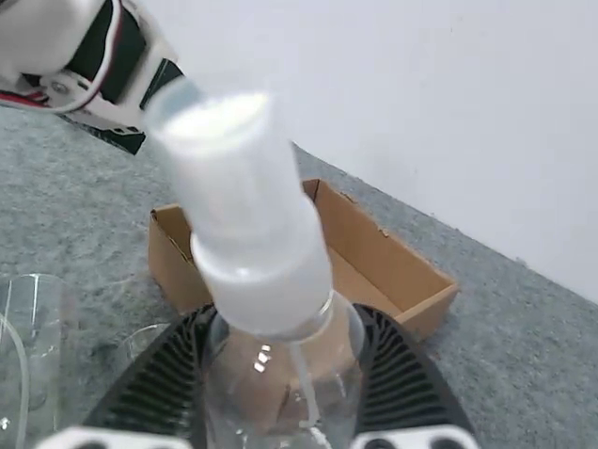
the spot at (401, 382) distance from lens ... 3.6 inches
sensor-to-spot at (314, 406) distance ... 3.9 inches
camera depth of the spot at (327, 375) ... 3.9 inches
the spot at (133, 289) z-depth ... 11.4 inches
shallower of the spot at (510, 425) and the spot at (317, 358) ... the spot at (317, 358)
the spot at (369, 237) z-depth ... 13.3 inches
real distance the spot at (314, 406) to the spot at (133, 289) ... 8.7 inches
